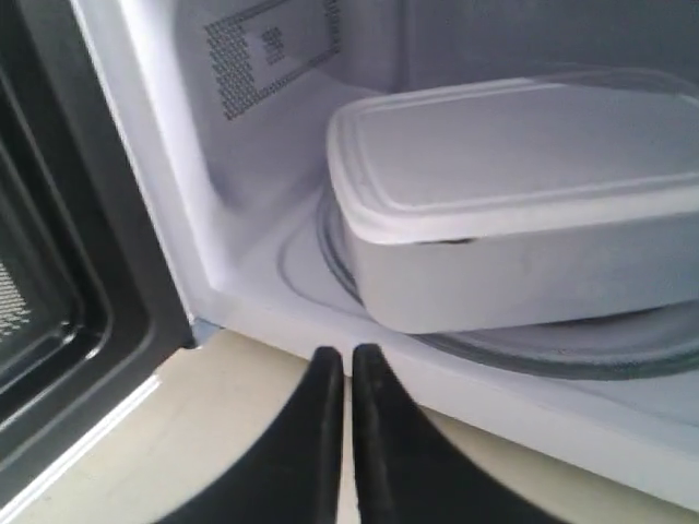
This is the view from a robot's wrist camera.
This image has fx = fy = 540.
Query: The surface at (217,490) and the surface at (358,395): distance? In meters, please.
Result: around 0.033 m
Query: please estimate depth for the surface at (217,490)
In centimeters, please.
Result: around 6.5 cm
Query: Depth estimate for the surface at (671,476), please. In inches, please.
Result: around 8.2 in
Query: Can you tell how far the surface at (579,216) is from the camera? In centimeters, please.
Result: around 19.6 cm
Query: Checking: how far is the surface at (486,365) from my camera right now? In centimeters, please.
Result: around 23.2 cm
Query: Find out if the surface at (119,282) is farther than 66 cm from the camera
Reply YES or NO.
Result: NO
